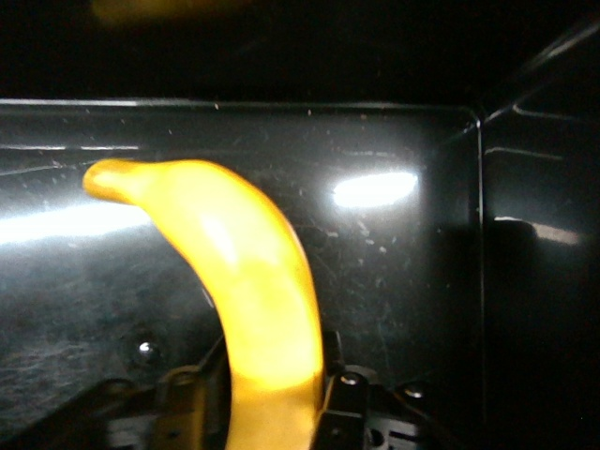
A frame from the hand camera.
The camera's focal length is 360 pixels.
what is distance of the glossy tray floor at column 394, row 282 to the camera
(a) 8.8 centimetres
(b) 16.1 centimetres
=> b
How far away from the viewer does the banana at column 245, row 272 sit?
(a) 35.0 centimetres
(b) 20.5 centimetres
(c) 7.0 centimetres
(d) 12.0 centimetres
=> d
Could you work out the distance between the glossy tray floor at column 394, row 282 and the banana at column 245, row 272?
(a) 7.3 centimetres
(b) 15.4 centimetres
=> a
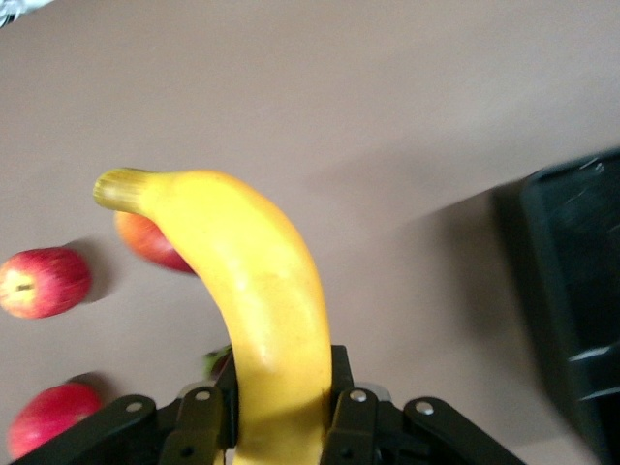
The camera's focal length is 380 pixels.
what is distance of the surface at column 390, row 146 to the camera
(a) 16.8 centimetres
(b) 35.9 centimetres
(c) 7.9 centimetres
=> b
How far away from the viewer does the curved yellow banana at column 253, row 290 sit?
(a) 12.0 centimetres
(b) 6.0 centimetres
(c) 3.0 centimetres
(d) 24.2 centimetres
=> a
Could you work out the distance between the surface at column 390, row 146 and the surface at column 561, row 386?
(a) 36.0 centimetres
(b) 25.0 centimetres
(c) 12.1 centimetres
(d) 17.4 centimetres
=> b
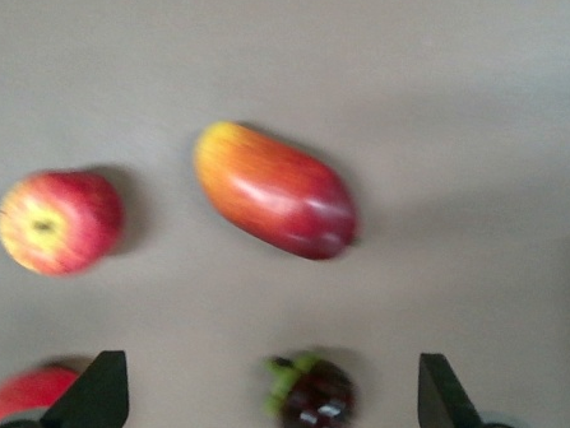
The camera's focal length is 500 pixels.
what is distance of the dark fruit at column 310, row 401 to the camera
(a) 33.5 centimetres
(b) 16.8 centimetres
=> a
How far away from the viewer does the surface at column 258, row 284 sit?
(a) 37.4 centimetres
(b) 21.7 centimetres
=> a
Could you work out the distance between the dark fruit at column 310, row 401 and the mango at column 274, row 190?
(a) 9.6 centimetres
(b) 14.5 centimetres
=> b
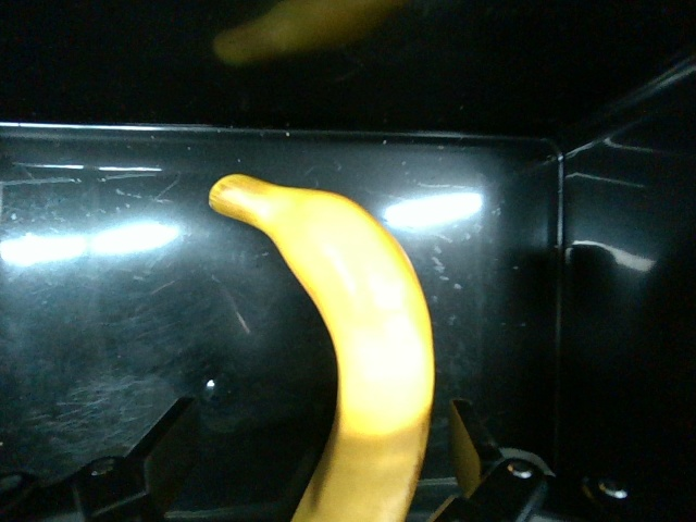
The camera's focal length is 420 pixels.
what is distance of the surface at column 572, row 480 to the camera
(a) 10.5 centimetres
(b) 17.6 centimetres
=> b
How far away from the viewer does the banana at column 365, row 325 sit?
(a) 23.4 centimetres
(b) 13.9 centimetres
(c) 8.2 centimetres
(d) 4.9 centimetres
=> b
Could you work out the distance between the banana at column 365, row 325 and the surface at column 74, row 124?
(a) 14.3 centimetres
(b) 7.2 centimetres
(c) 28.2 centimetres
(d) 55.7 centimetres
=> a
